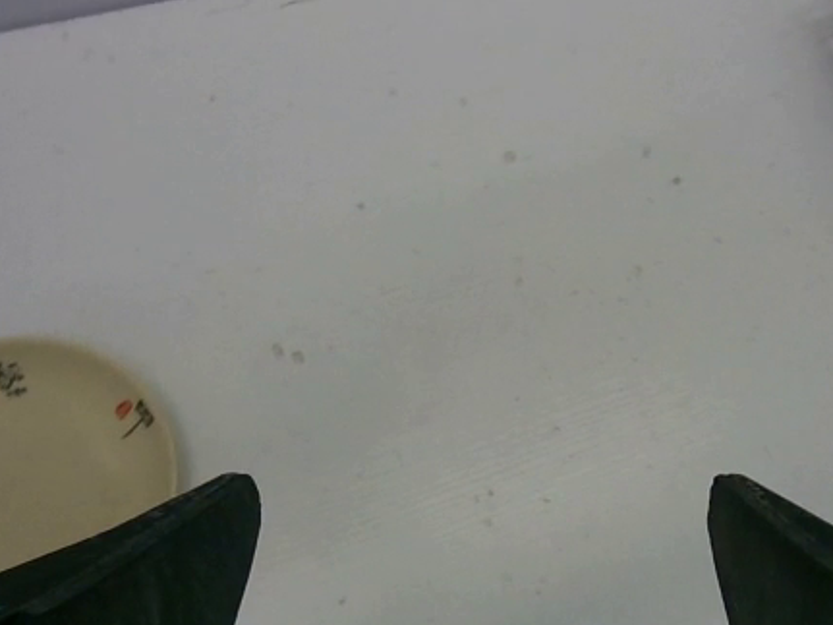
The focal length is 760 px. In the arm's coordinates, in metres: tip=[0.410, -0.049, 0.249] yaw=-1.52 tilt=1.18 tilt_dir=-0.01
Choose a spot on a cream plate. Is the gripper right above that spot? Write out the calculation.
Cream plate: at (26, 446)
Where the gripper would land: (428, 581)
Error right in the image ≈ -0.199 m
Error up in the image ≈ 0.062 m
Image right, in the arm's axes = (cos(yaw), sin(yaw)) = (cos(-1.52), sin(-1.52)) = (0.051, -0.999)
Image up, in the arm's axes = (-sin(yaw), cos(yaw)) = (0.999, 0.051)
Move = error right · image right + error up · image up = -0.199 · (0.051, -0.999) + 0.062 · (0.999, 0.051) = (0.052, 0.202) m
Target = tip + move = (0.410, -0.049) + (0.052, 0.202) = (0.462, 0.153) m
Length of the move = √(0.052² + 0.202²) = 0.209 m
Lined up (within 0.02 m)? 0.209 ≥ 0.02, so no
